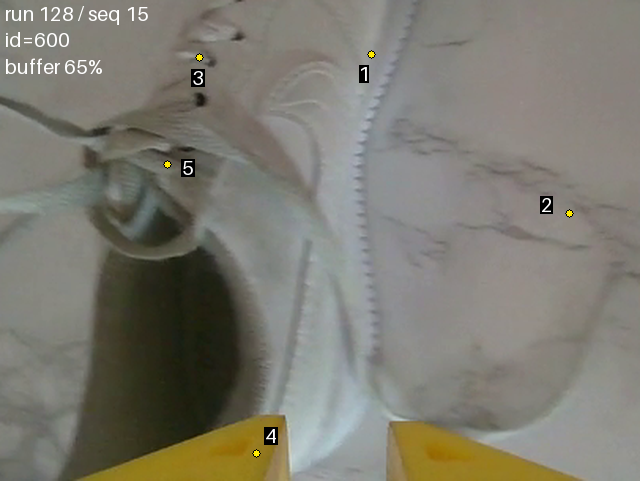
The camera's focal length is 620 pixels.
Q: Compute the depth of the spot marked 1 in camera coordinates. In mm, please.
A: 210
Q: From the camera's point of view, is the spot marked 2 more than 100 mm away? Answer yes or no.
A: Yes
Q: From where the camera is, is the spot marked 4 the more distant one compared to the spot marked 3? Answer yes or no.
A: No
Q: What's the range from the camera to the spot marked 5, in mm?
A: 164
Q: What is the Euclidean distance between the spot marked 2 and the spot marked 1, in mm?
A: 90
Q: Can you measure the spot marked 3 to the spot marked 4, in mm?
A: 125
